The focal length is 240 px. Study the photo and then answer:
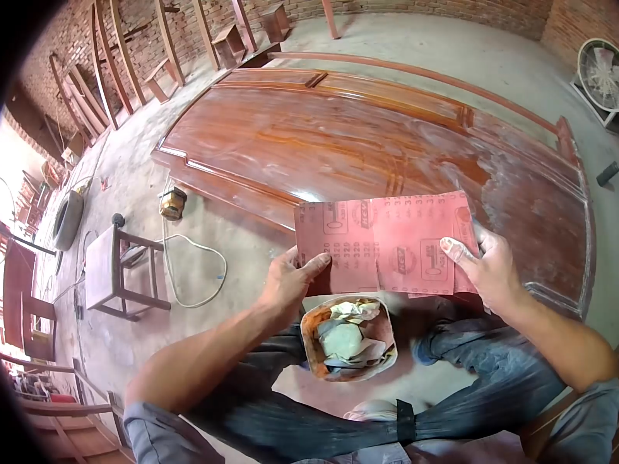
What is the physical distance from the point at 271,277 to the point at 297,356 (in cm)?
36.2

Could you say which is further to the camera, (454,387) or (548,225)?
(454,387)

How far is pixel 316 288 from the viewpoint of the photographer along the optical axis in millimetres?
370

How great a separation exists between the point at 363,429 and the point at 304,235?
0.346 m

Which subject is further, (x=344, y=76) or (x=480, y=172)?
(x=344, y=76)

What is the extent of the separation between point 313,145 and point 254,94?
42.9 centimetres

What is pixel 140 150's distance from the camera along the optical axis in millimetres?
1264

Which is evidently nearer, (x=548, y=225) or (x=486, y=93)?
(x=548, y=225)

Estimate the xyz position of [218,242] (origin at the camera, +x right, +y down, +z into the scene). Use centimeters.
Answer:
(-35.6, 4.0, 87.8)

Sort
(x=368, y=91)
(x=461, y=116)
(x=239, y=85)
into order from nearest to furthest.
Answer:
(x=461, y=116), (x=368, y=91), (x=239, y=85)

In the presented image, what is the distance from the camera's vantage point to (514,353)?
0.235 metres

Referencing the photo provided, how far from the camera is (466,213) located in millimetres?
237

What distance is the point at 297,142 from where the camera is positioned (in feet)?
2.156

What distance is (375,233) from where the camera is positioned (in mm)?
333

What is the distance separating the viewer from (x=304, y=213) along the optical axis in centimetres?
36.0

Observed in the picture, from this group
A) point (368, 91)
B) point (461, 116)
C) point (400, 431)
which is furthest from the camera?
point (368, 91)

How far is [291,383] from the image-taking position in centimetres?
65.7

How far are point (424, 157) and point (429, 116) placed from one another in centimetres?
20.3

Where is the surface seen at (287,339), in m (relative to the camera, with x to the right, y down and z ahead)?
(-0.060, 0.266, 0.549)

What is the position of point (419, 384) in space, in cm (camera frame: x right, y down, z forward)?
(31.2, 45.9, 54.8)

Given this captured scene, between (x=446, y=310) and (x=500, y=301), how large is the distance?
0.423 m

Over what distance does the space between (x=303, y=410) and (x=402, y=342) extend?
41.4cm

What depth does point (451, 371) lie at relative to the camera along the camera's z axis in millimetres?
530
